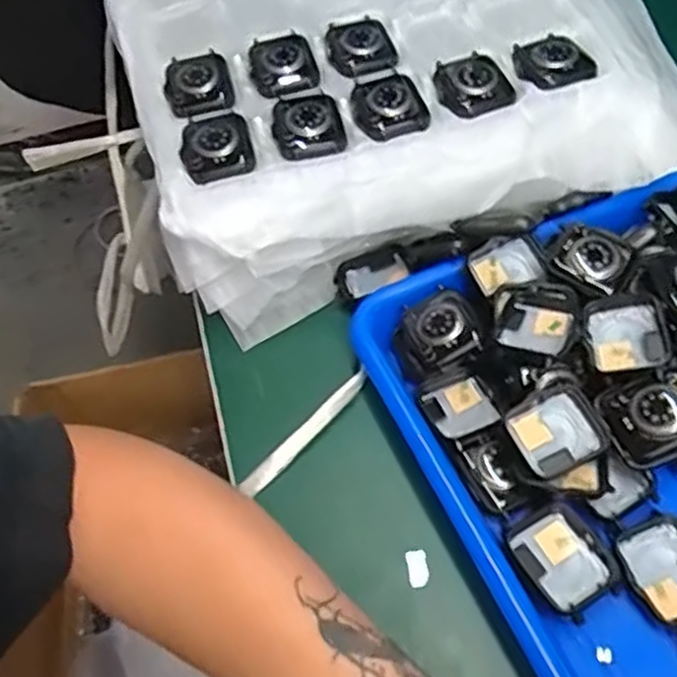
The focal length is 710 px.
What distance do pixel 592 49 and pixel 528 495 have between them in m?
0.25

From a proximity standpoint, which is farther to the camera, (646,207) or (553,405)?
(646,207)

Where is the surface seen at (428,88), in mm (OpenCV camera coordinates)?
(50, -141, 401)

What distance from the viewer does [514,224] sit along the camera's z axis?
0.39 m

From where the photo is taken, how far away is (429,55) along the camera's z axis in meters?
0.42

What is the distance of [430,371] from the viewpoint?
1.194 feet

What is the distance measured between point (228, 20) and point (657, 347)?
0.32 meters

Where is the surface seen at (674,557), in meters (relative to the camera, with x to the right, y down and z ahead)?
(0.152, 0.099, 0.324)

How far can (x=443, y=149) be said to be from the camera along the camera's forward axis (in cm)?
37.9

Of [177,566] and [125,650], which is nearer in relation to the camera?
[177,566]

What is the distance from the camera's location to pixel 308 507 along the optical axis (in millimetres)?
356

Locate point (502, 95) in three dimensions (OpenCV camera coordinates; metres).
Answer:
(0.090, -0.134, 0.394)

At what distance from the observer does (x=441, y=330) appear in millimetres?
369

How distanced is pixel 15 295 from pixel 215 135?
119.8 centimetres

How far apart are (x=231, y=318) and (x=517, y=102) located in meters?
0.20

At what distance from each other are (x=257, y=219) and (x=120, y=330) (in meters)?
0.44

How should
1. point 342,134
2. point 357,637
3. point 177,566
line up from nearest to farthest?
point 357,637 → point 177,566 → point 342,134

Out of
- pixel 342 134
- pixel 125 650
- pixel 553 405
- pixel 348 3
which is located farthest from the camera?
pixel 125 650

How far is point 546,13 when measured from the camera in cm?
43.1

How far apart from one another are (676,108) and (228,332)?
0.28 m

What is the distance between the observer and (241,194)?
379mm

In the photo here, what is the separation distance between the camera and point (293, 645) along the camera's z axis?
0.26m

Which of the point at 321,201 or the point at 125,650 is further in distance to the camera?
the point at 125,650
